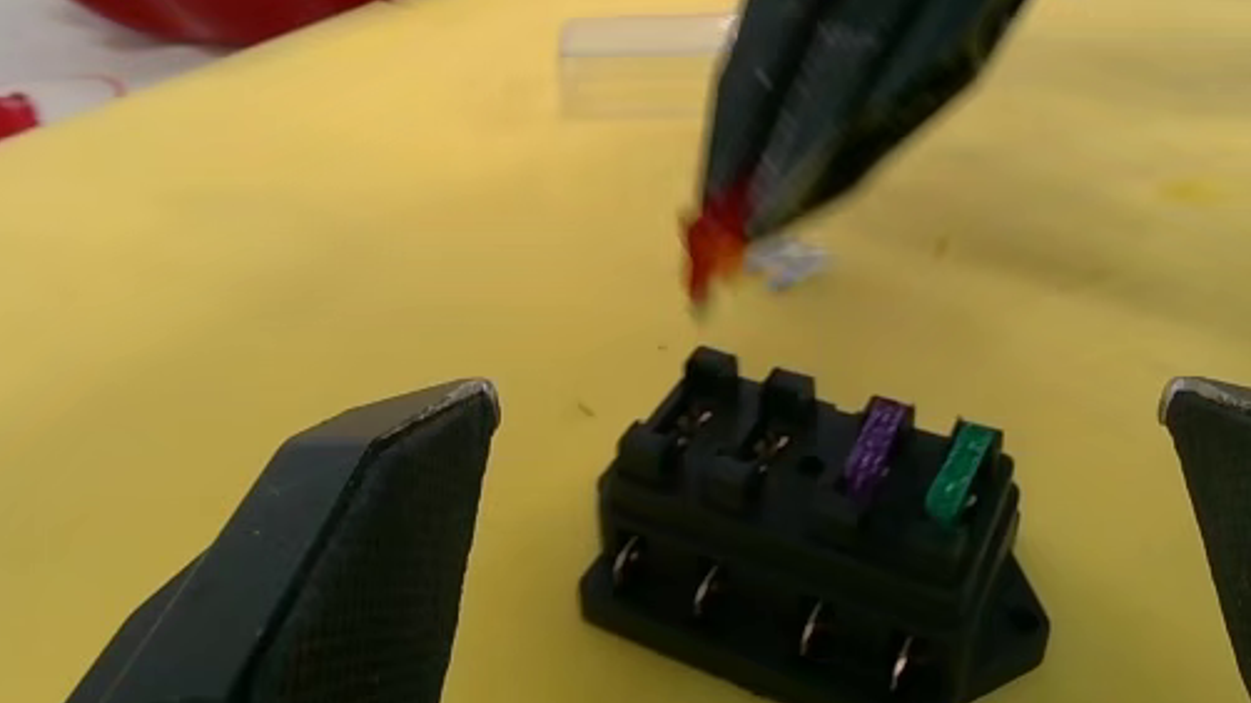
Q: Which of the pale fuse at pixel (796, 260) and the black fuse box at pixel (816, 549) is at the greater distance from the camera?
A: That would be the pale fuse.
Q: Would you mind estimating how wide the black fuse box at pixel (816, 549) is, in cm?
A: 5.0 centimetres
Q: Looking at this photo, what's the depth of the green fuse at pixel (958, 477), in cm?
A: Roughly 14.5 centimetres from the viewpoint.
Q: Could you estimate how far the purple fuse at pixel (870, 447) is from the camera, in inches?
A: The depth is 6.0 inches.
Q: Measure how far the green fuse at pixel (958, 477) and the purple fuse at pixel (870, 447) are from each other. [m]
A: They're about 0.014 metres apart.
